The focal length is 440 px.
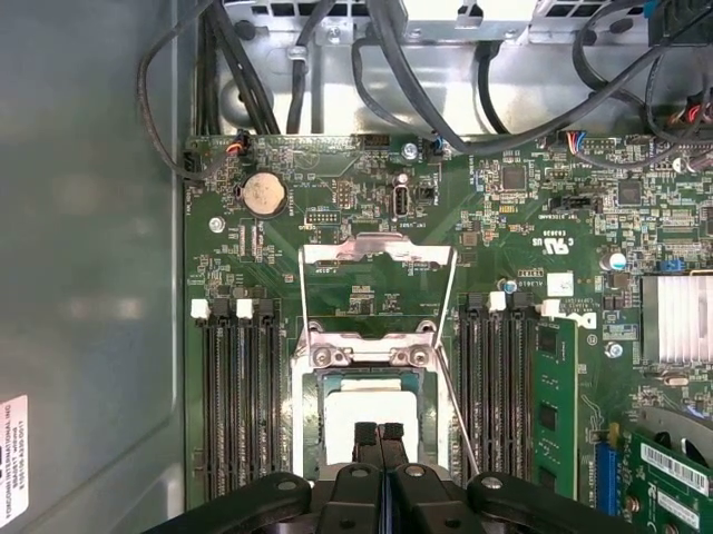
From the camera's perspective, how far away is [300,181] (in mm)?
217

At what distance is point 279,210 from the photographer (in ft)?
0.701

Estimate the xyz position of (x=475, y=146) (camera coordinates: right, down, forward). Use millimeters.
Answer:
(56, -58, 204)

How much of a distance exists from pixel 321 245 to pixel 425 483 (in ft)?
0.406

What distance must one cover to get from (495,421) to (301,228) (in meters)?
0.133

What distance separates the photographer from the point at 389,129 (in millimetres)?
230

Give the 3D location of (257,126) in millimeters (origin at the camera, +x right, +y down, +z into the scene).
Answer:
(-49, -75, 227)

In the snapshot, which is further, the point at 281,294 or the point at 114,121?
the point at 281,294

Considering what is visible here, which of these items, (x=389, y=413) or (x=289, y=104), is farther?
(x=289, y=104)

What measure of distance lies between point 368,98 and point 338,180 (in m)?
0.046

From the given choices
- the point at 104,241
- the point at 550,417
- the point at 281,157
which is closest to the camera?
the point at 104,241

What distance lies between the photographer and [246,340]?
21.2cm

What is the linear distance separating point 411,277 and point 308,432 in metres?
0.090

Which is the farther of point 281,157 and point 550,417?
point 281,157

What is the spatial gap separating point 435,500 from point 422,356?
0.375 ft

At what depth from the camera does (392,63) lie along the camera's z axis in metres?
0.158

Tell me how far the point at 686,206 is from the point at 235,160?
0.226 m

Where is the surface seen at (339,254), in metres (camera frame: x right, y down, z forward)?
(-0.007, -0.008, 0.209)

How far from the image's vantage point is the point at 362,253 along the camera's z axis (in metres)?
0.208

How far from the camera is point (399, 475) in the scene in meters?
0.111

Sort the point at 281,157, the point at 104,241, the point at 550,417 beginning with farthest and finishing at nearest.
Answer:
the point at 281,157 > the point at 550,417 > the point at 104,241

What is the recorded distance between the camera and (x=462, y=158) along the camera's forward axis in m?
0.218

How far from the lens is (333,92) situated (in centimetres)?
23.2
